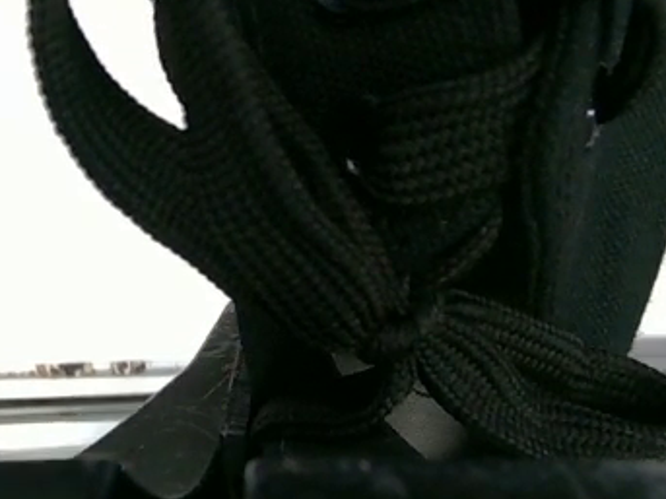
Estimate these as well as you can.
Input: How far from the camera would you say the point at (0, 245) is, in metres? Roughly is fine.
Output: 0.37 metres.
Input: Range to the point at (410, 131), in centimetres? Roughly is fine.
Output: It's roughly 7 centimetres from the lens.
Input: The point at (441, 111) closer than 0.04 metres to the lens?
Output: no
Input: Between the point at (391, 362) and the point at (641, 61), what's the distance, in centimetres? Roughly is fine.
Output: Roughly 4 centimetres in a straight line.
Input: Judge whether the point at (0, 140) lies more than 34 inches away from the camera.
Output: no
